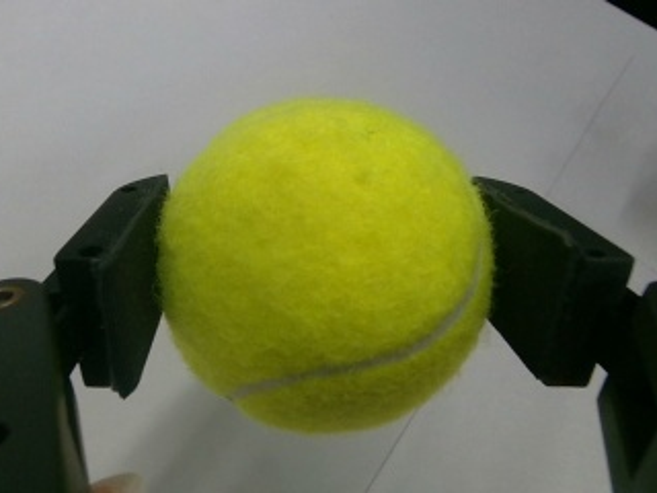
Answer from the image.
How far back from the lens is the tennis ball at pixel column 327, row 261? Measure in cm. Roughly is fine. Answer: 8 centimeters or so.
If you measured straight from the surface at column 300, row 387 to the surface at column 481, row 91 with a ruler, what would you get? Measure in cm. Roughly is fine. Answer: About 26 centimeters apart.
What is the depth value of the surface at column 132, row 362? Measure in cm. Roughly is fine. Answer: Roughly 8 centimeters.
How far is it from the surface at column 514, row 35 over to the tennis ball at pixel column 327, row 261? Measure in cm. Roughly is fine. Answer: 33 centimeters
